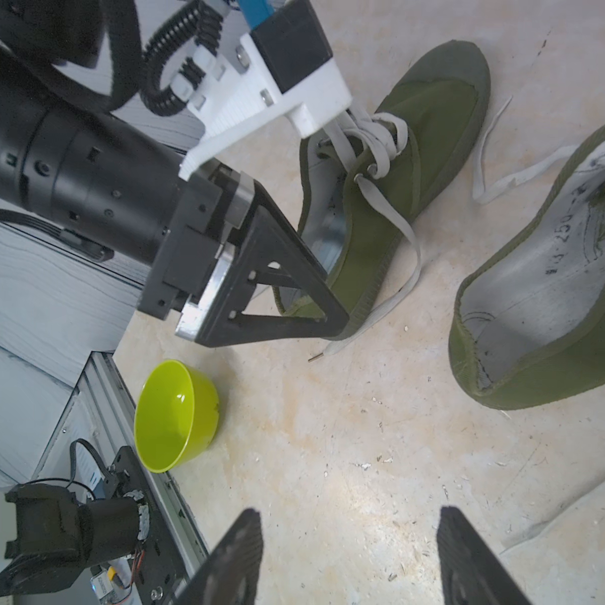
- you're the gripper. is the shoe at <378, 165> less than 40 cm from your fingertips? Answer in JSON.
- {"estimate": true}
